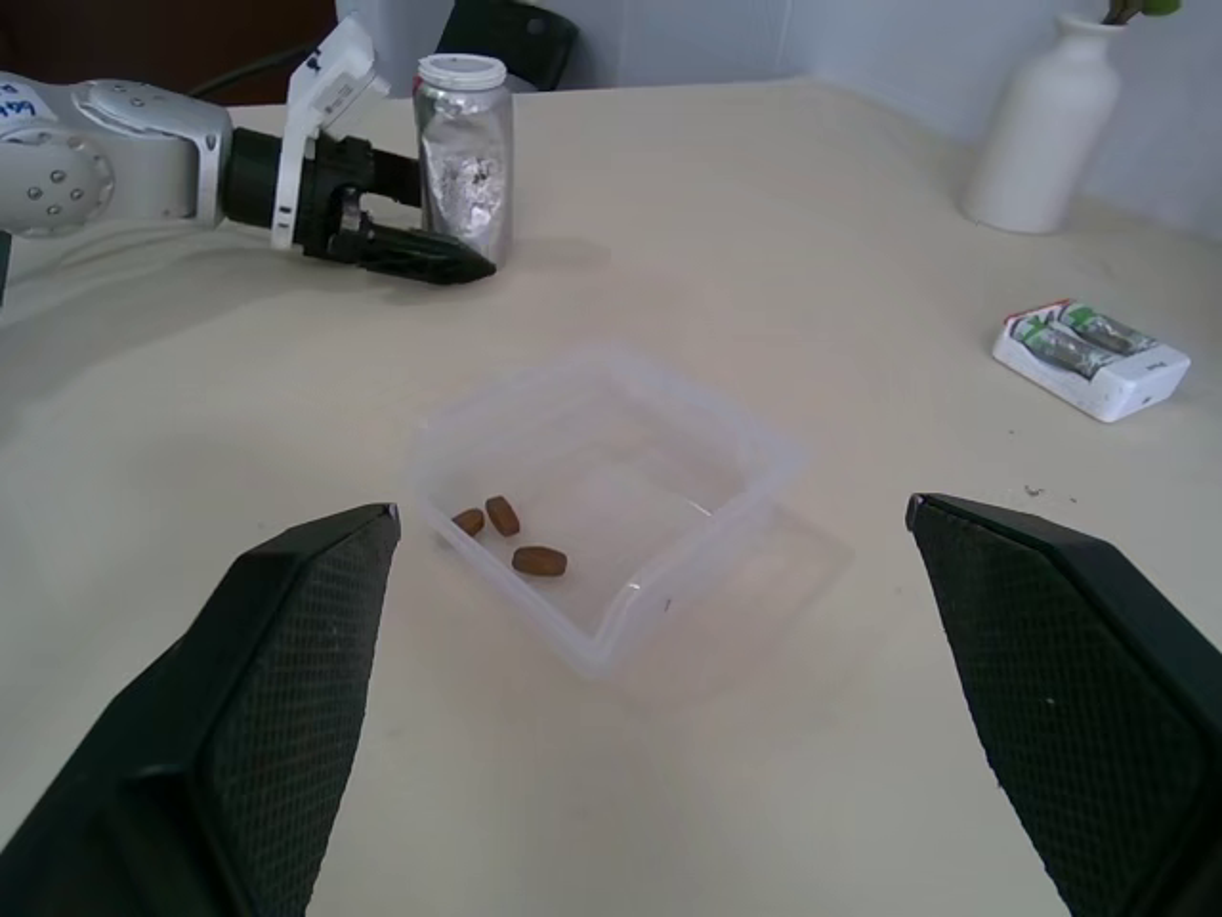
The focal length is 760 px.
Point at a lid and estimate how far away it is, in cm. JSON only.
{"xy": [451, 71], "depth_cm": 38.2}
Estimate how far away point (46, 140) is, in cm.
32.2
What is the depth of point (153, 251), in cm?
42.3
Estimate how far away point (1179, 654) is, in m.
0.062
